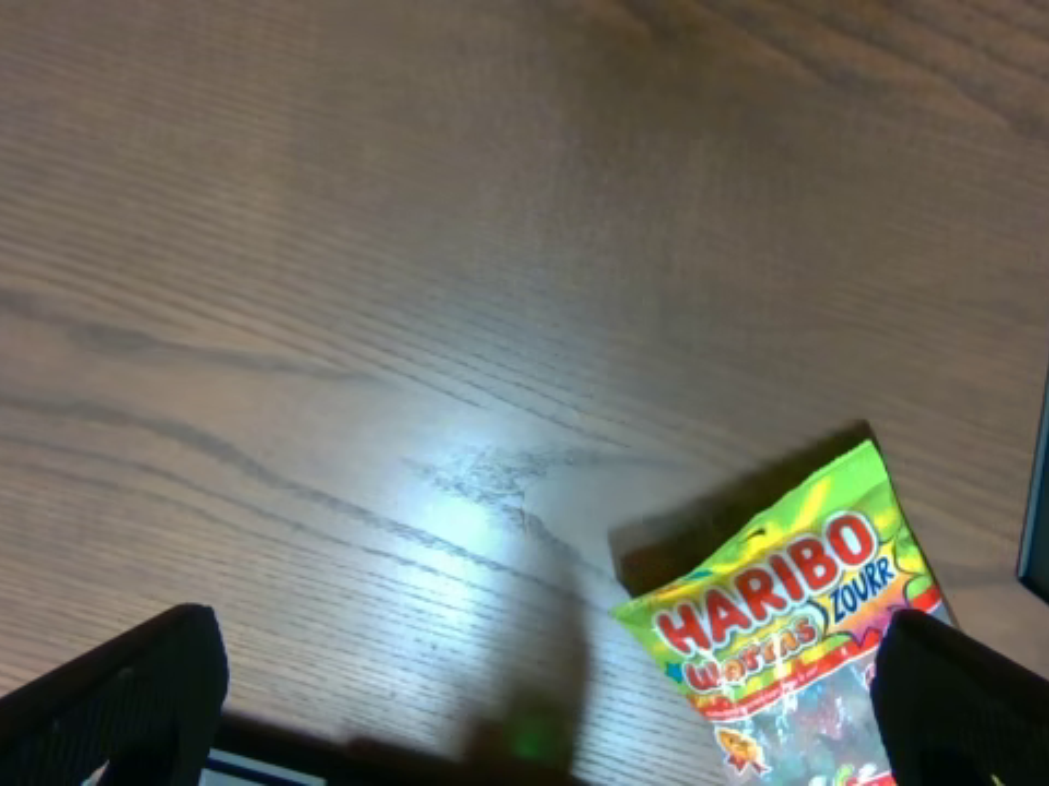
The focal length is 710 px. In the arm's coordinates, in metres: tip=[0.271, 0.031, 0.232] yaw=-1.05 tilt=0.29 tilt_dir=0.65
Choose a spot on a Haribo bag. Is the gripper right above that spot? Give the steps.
Haribo bag: at (759, 632)
Where the gripper would land: (560, 380)
Offset right in the image ≈ 0.094 m
Offset up in the image ≈ -0.112 m
Image right, in the arm's axes = (cos(yaw), sin(yaw)) = (cos(-1.05), sin(-1.05)) = (0.498, -0.867)
Image up, in the arm's axes = (-sin(yaw), cos(yaw)) = (0.867, 0.498)
Move = offset right × image right + offset up × image up = 0.094 × (0.498, -0.867) + (-0.112) × (0.867, 0.498) = (-0.050, -0.137) m
Goal = tip + move = (0.271, 0.031) + (-0.050, -0.137) = (0.221, -0.106) m
Length of the move = √((-0.050)² + (-0.137)²) = 0.146 m
Lined up (within 0.02 m)? 0.146 ≥ 0.02, so no
